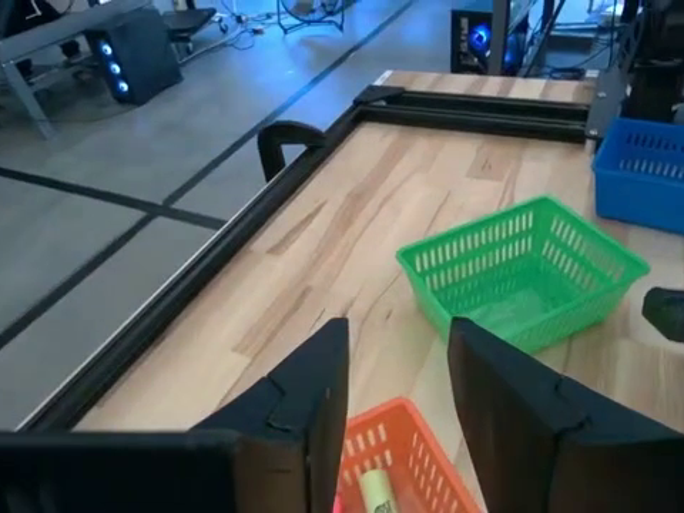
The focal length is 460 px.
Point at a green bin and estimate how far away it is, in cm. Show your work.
Location: (525, 271)
Opposite edges: (503, 210), (553, 342)
Span in pixels = √((553 − 503)² + (342 − 210)²) = 141 px
True span ≈ 11.5 cm
Distance from the camera = focal length × true span ÷ span in pixels = 460 × 11.5 ÷ 141 = 37.5 cm
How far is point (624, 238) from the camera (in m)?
0.427
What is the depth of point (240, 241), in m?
0.487
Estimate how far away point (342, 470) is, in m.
0.276
